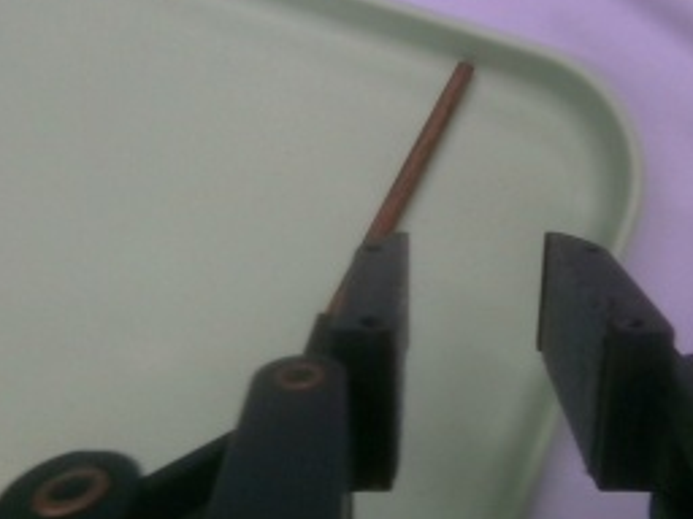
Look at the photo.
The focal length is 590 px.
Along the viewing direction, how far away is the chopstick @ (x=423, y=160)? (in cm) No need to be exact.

About 15 cm.

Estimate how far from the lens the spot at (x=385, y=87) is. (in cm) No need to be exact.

Somewhere near 16 cm.

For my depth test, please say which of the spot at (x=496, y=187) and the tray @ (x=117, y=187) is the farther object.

I'd go with the tray @ (x=117, y=187).

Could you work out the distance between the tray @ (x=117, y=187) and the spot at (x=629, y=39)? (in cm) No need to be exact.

roughly 15 cm

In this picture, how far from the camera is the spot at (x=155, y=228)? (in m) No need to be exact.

It's 0.17 m away.

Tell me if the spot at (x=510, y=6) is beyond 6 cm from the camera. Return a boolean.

true

